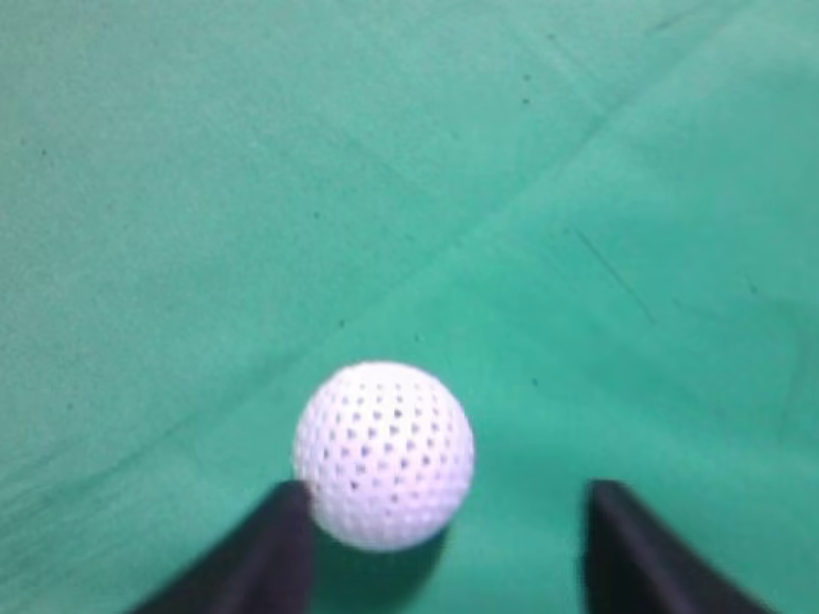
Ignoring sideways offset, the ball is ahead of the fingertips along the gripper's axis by 0.034 meters.
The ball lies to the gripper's left.
